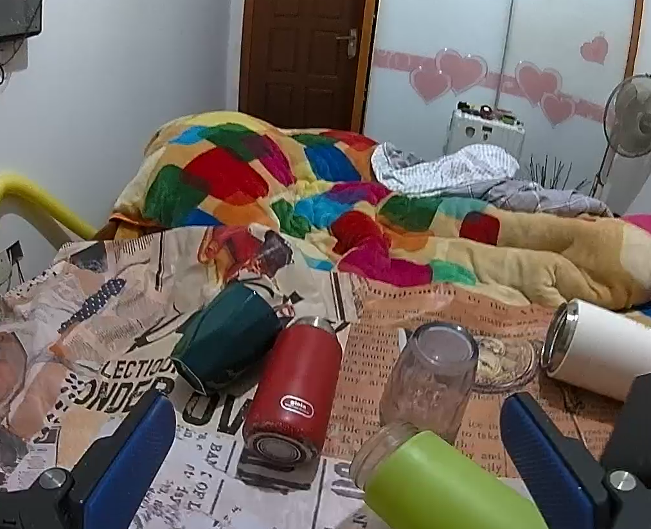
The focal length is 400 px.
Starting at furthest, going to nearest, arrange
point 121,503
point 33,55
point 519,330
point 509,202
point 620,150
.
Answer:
point 620,150 → point 33,55 → point 509,202 → point 519,330 → point 121,503

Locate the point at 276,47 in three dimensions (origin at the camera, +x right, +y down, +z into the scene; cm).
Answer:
(-35.0, -153.1, 248.2)

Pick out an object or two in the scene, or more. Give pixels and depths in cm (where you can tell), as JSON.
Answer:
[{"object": "red flask", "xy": [295, 391], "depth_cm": 26.8}, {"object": "colourful patchwork blanket", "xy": [337, 198], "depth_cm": 87.6}, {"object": "dark green mug", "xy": [224, 337], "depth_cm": 31.3}, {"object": "white tumbler", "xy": [610, 349], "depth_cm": 29.4}, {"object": "clear glass cup", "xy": [430, 382]}]

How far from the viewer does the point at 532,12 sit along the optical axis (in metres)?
1.570

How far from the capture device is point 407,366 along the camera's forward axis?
280 mm

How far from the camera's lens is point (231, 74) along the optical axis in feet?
8.518

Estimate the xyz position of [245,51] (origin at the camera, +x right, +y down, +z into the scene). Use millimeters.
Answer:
(-573, -1521, 2495)

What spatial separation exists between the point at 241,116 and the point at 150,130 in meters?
1.099

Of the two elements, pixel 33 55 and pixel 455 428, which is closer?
pixel 455 428

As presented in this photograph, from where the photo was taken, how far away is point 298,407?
0.257 m

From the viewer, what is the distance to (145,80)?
164.5 cm

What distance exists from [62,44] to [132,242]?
1.009 m

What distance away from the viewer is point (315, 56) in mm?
2475

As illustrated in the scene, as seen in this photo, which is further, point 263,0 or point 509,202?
point 263,0

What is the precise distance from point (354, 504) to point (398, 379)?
10.1 centimetres

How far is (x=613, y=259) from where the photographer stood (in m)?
0.606

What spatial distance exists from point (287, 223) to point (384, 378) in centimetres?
48.9

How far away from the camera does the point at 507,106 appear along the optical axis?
186.4 centimetres
